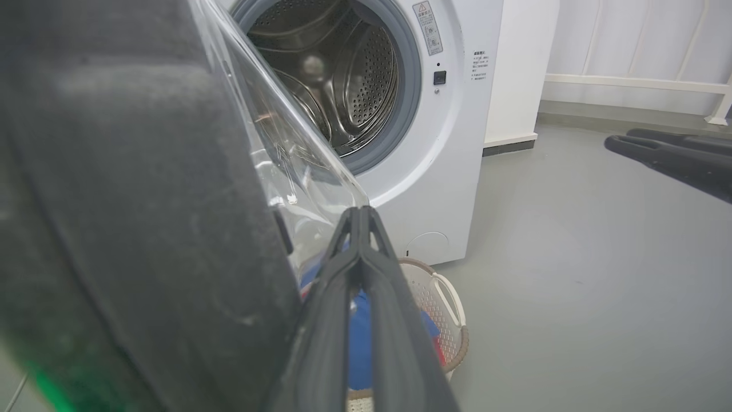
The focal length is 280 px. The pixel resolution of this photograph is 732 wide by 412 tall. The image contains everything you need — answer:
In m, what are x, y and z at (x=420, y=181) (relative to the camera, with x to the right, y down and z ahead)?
(0.116, -0.033, 0.580)

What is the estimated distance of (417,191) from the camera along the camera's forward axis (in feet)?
1.94

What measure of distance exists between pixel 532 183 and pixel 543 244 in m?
0.35

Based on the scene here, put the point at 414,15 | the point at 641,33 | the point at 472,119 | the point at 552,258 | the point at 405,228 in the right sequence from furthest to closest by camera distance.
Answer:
the point at 641,33, the point at 552,258, the point at 405,228, the point at 472,119, the point at 414,15

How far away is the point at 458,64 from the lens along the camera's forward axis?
48.4 centimetres

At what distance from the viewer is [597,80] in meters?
1.47

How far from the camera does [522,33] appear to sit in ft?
3.44

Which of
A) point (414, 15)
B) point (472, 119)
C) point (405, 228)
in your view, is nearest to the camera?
point (414, 15)

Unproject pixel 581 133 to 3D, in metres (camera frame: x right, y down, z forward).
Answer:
(1.134, -0.335, 1.425)

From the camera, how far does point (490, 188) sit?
1063 millimetres

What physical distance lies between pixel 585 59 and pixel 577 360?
1.65 m

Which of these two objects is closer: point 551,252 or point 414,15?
point 414,15

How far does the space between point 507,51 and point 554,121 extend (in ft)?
2.33

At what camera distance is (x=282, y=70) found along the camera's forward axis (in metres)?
0.77

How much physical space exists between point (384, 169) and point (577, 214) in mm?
726

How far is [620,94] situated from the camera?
1413 millimetres

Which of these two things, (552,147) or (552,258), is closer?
(552,258)

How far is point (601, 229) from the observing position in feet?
2.67

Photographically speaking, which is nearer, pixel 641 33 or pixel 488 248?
pixel 488 248

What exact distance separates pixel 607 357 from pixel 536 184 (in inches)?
26.71

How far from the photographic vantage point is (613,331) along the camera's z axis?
55.8cm

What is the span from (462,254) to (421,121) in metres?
0.39

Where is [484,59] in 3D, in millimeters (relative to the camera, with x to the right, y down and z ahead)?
(207, -237, 476)
